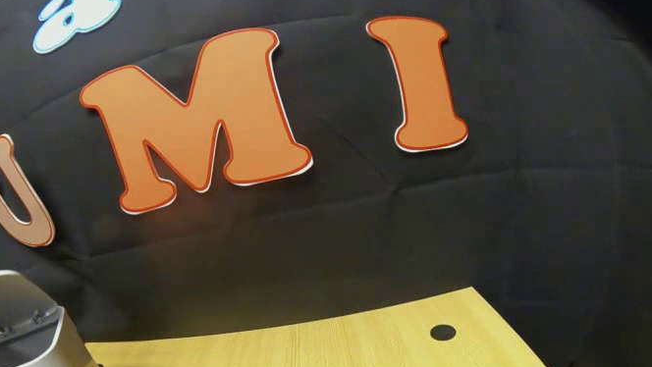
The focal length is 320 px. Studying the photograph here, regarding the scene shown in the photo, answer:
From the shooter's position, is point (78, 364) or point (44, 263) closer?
point (78, 364)

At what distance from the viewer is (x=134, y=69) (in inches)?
17.65

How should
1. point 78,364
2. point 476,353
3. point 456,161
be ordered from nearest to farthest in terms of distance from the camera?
point 78,364, point 476,353, point 456,161

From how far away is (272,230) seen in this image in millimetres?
556

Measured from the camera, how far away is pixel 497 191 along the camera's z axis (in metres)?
0.622

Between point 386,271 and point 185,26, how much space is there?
65.0cm

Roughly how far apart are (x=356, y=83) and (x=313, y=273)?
1.338 ft

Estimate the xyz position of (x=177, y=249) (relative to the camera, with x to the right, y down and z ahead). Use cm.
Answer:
(-27.6, 13.4, 52.9)

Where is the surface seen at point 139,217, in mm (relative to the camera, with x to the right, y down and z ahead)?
(-337, 58, 503)

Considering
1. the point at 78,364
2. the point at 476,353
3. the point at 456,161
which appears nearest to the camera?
the point at 78,364

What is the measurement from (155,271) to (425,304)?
59.1 cm

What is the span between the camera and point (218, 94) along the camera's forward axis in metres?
0.488

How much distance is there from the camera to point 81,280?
498 millimetres

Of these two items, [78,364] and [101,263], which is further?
[101,263]

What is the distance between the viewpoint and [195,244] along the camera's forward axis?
534mm

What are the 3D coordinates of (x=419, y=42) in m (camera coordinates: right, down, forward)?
(0.194, -0.315, 0.537)

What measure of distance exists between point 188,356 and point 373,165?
1.876 feet

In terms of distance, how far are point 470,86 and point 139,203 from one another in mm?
687

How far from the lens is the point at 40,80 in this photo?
415mm

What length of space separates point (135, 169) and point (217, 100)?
0.645 ft

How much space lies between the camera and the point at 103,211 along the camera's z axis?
19.19 inches

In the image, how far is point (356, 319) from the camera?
24.41 inches

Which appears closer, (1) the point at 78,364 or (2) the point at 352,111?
(1) the point at 78,364
